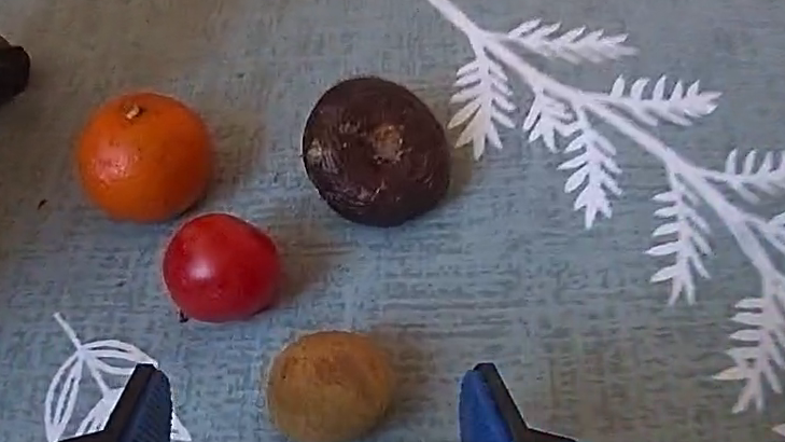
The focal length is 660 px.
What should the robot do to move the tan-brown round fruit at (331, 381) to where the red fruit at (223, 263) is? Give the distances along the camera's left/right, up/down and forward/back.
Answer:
0.025 meters to the left / 0.023 meters up / 0.022 meters forward
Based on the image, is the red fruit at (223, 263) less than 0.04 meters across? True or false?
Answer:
True
